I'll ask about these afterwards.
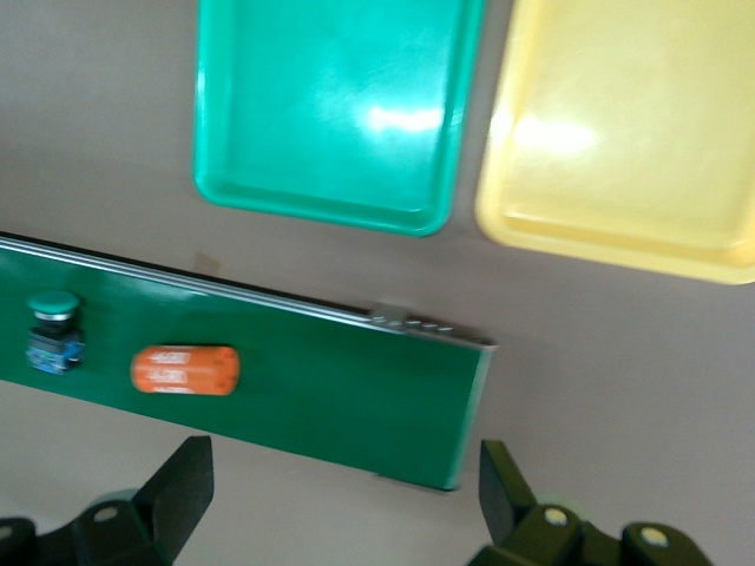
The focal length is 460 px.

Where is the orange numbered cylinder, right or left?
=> left
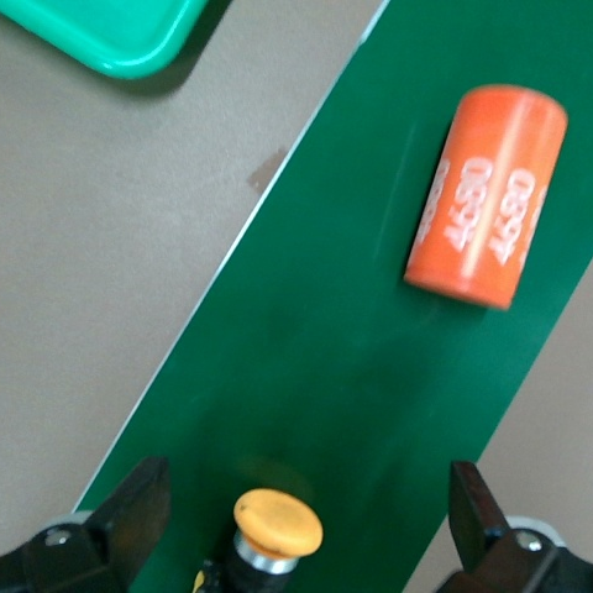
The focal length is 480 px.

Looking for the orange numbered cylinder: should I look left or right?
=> right
